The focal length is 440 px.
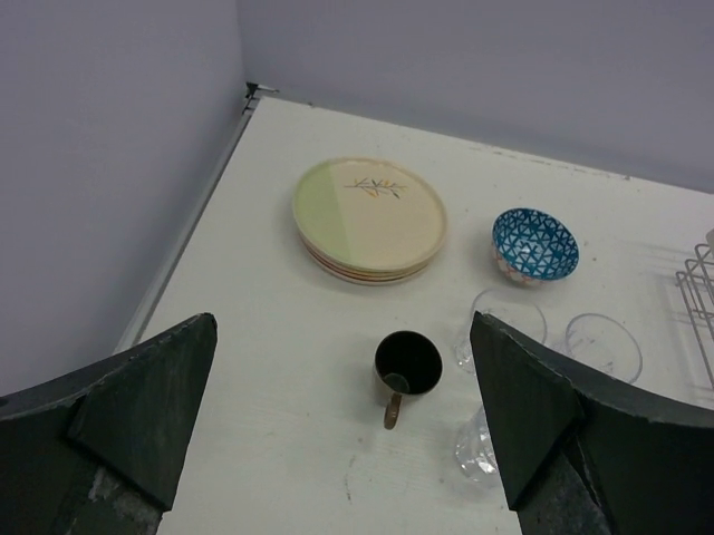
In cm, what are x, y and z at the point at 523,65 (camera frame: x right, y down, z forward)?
(24.3, -31.4, 65.7)

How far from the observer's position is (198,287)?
1.773ft

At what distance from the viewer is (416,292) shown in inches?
22.57

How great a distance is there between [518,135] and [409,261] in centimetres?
37.2

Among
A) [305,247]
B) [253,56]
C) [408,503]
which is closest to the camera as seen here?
[408,503]

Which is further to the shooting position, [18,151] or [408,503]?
[408,503]

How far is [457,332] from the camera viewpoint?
0.549 meters

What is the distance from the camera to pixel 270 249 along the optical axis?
1.914 feet

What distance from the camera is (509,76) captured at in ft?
2.217

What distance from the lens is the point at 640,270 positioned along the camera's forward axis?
643 mm

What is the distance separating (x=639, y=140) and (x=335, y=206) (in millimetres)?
534

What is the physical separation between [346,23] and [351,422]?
57.3cm

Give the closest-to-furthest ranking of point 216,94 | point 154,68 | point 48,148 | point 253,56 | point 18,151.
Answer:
point 18,151 → point 48,148 → point 154,68 → point 216,94 → point 253,56

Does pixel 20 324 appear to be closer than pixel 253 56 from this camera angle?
Yes

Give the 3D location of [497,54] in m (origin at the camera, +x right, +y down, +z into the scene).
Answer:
(0.201, -0.328, 0.652)

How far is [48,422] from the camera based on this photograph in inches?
2.83

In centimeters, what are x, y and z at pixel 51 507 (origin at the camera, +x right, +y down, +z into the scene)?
(-5.3, 4.0, 7.3)

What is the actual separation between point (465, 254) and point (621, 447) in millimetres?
561

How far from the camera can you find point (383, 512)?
1.406 feet

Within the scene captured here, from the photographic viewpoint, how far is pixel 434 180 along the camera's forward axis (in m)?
0.696

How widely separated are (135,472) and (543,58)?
28.75 inches

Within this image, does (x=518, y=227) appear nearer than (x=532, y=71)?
Yes

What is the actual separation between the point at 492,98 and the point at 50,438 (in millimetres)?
760
